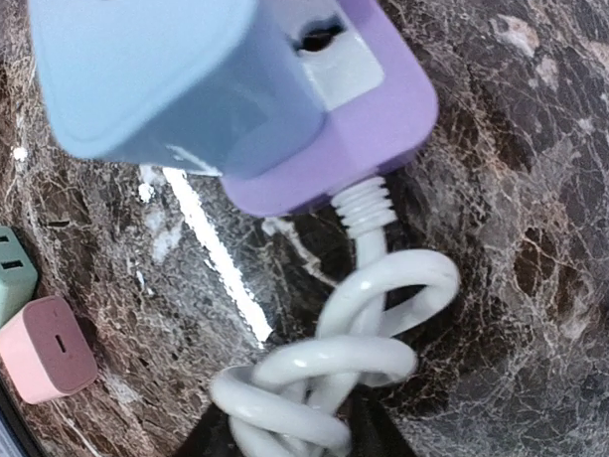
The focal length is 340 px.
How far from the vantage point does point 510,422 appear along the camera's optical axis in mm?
90

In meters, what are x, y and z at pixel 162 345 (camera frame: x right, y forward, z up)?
(-0.053, 0.116, -0.044)

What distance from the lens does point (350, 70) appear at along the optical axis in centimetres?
6.2

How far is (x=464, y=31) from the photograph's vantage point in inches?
3.29

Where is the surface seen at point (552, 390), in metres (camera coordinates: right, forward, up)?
(0.085, 0.086, -0.055)

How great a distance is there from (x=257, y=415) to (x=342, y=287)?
3.4 centimetres

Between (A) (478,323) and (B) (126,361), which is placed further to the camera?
(B) (126,361)

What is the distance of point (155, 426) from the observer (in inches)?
4.80

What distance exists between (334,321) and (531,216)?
0.214 feet

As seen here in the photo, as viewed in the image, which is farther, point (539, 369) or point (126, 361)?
point (126, 361)

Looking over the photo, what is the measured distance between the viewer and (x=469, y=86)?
0.280 feet

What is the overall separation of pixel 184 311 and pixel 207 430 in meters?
0.052

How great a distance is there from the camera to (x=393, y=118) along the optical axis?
6.2 cm

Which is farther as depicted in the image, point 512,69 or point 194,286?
point 194,286

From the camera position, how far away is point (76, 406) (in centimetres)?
13.5

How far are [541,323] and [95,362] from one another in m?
0.175

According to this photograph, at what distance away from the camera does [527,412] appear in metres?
0.088
